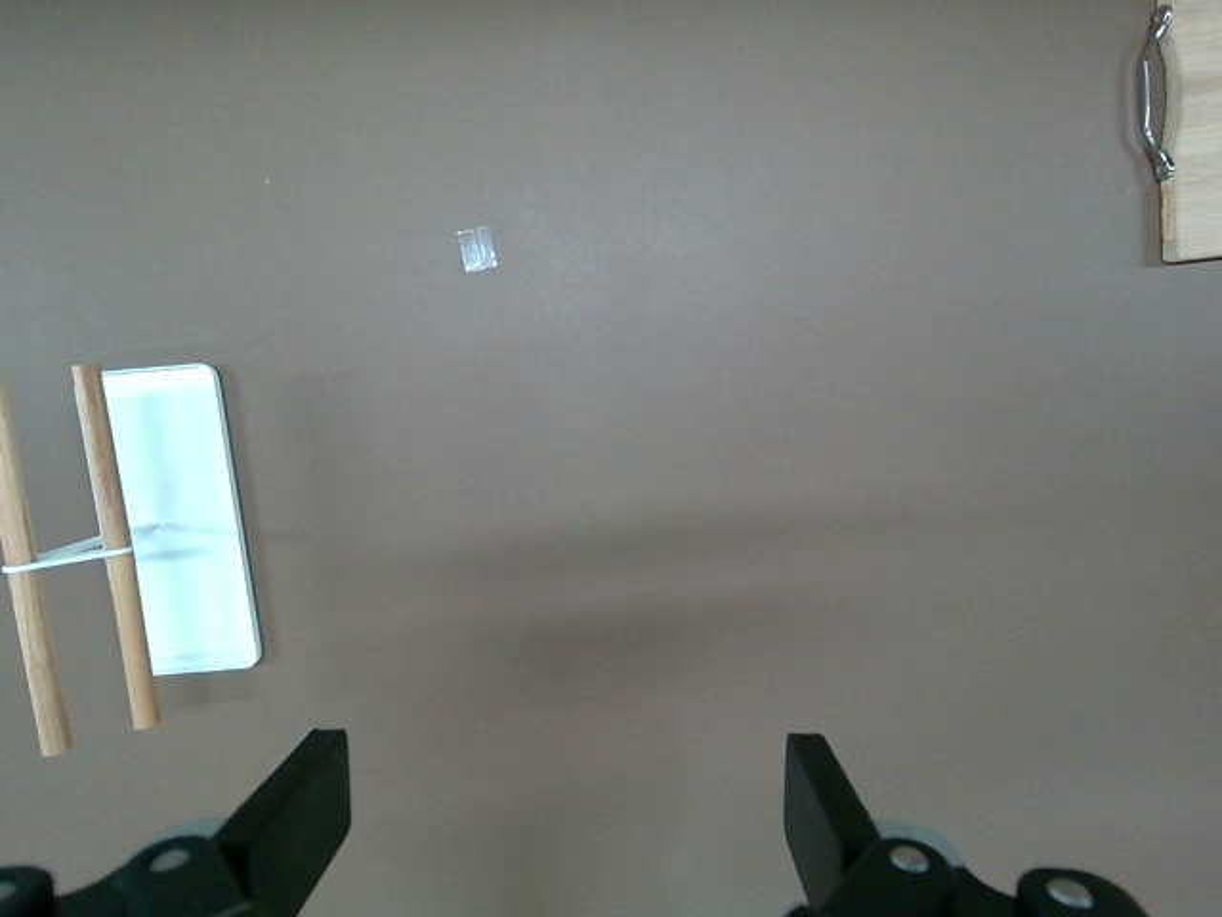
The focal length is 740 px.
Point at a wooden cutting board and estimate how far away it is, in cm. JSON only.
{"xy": [1194, 37], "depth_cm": 52.5}
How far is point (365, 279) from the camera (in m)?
0.552
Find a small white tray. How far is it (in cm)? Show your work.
Position in the image: (167, 409)
Edge pixels: (159, 368), (211, 671)
Span in the image = sqrt((211 - 159)^2 + (671 - 368)^2) = 307 px
Actual span: about 24.1 cm
Depth = focal length * actual span / span in the image = 740 * 24.1 / 307 = 58.1 cm
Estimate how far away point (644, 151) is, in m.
0.540
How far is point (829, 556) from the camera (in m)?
0.580
